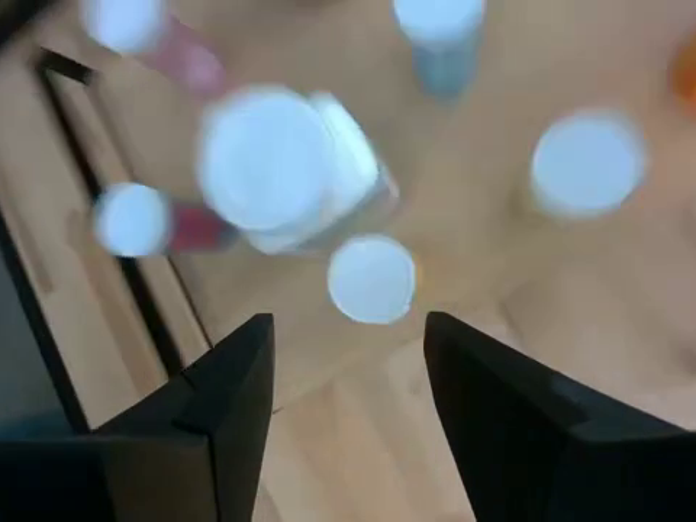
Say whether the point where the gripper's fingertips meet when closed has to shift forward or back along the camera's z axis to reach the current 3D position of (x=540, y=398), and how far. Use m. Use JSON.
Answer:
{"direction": "back", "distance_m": 0.040}

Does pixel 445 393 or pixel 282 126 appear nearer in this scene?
pixel 445 393

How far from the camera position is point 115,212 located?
0.528 feet

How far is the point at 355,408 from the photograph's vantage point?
349mm

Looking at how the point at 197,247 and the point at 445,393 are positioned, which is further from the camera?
the point at 197,247

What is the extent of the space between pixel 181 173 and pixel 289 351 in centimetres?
10.0

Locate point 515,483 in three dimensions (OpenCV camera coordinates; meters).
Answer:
(0.025, 0.034, 0.073)

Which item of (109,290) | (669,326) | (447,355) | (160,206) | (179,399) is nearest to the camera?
(179,399)

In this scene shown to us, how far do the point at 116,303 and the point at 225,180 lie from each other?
0.330 metres

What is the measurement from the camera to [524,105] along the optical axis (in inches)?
7.34

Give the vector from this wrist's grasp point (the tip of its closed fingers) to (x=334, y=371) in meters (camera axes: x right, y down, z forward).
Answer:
(-0.009, 0.031, 0.096)

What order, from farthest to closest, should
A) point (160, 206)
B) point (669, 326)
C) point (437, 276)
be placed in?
point (669, 326) → point (437, 276) → point (160, 206)

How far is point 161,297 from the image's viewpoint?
195 millimetres

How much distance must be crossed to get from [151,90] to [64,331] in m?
0.295

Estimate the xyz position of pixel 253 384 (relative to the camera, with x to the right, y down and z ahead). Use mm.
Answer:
(-16, 21, 78)

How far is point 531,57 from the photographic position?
0.609ft

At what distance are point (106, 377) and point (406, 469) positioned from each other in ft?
0.883

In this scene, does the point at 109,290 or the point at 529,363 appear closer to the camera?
the point at 529,363

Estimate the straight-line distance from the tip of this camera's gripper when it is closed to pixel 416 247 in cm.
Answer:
9.3

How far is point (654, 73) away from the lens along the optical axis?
0.577 feet

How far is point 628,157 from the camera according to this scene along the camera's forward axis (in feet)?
0.404

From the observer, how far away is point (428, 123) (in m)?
0.195

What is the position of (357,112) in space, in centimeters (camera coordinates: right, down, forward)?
(0.4, -6.4, 20.2)

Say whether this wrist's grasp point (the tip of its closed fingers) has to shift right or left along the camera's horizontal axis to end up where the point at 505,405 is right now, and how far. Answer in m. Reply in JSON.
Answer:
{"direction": "right", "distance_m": 0.022}

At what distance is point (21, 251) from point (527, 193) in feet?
1.499

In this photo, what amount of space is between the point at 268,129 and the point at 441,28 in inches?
2.30

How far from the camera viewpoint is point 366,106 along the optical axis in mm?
201
